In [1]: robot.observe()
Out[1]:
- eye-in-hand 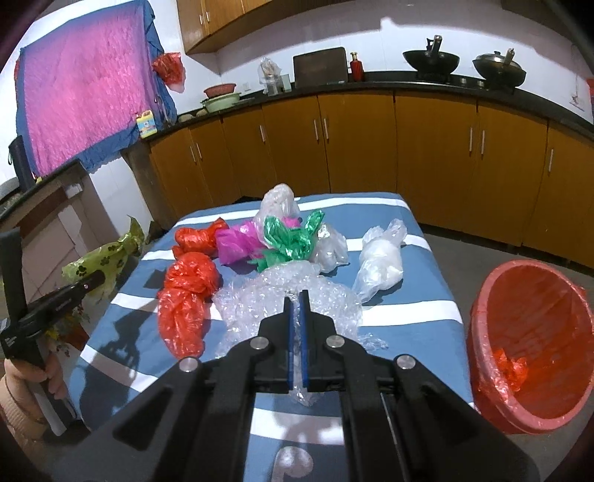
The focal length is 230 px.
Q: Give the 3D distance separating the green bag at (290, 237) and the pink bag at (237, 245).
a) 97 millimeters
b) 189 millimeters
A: a)
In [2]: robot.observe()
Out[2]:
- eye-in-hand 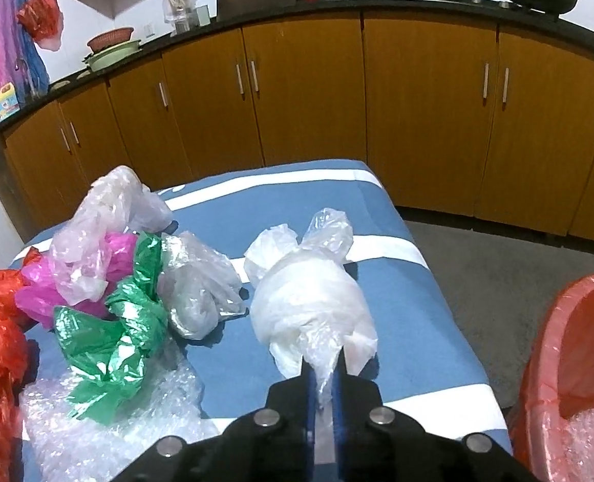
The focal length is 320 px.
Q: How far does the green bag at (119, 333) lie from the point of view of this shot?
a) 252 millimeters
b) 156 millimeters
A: b)
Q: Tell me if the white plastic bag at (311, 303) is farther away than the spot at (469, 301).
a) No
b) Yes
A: a)
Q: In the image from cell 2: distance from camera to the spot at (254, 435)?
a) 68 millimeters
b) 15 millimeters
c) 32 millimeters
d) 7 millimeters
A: a)
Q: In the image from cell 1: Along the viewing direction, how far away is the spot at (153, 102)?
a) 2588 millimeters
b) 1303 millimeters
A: b)
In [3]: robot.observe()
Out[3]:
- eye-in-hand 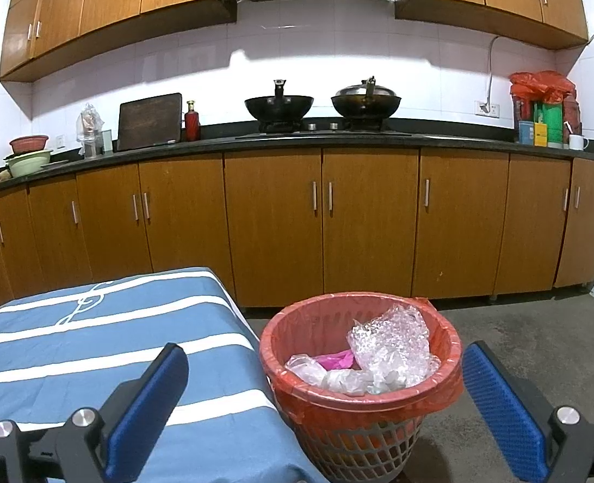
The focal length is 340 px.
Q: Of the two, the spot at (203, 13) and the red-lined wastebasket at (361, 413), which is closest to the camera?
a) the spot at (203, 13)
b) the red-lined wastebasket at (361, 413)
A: b)
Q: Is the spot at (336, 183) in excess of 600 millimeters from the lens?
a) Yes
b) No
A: a)
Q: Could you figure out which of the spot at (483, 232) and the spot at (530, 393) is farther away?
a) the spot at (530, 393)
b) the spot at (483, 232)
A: b)
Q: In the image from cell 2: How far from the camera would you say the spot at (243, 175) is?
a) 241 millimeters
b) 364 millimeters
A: b)
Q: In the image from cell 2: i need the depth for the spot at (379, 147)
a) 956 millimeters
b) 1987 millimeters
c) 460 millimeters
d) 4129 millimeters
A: a)
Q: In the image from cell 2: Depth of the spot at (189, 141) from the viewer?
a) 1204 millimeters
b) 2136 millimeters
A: a)
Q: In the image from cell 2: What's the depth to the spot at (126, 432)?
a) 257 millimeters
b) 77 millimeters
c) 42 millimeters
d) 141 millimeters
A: d)
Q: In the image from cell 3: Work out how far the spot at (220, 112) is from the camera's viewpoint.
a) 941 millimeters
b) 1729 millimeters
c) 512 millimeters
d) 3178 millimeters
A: b)
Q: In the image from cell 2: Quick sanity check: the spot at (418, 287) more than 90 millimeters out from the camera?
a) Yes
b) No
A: a)
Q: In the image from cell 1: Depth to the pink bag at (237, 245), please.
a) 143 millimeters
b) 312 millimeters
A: b)
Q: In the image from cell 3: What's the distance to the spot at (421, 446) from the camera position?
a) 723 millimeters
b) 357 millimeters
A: a)
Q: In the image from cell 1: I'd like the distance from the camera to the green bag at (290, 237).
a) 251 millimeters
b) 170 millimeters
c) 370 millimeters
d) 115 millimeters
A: a)
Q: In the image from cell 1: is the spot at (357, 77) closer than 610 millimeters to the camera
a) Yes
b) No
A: b)
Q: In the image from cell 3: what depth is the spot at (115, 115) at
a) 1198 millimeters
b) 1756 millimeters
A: b)
